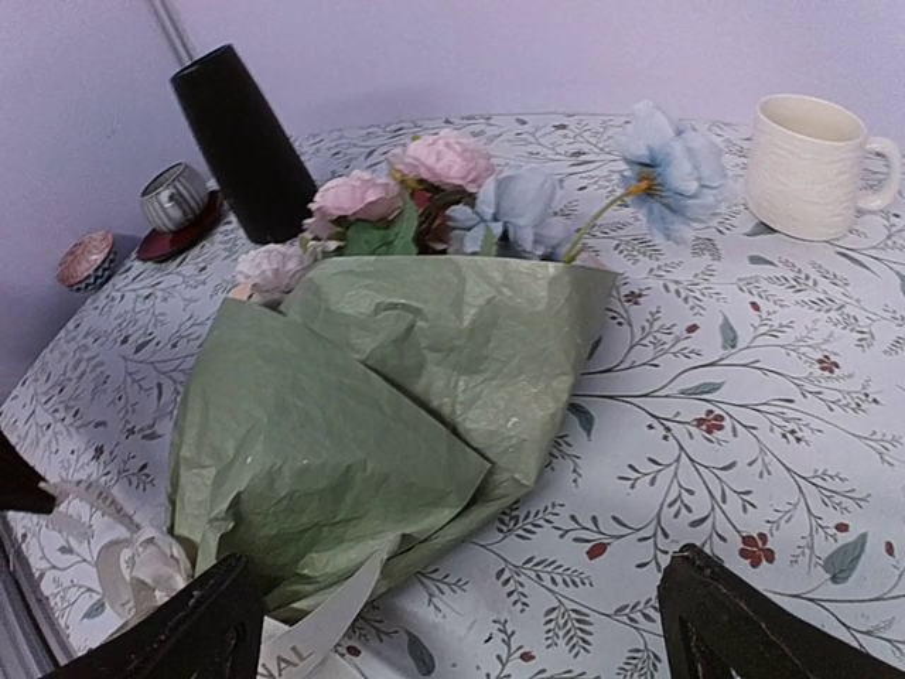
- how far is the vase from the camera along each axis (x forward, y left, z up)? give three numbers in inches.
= (17.0, 7.7, 6.7)
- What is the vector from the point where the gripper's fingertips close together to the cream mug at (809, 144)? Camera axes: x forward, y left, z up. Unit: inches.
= (6.0, -9.3, 7.1)
